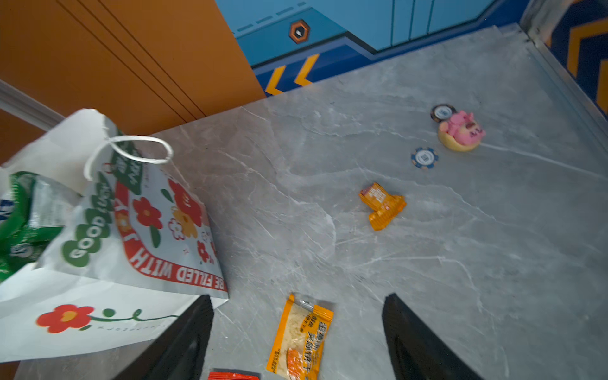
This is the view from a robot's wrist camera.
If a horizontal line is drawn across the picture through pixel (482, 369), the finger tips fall above it.
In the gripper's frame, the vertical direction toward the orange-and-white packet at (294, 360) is down.
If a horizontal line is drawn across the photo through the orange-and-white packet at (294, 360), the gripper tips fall above it.
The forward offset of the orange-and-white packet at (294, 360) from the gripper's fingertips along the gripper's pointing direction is 0.10 m.
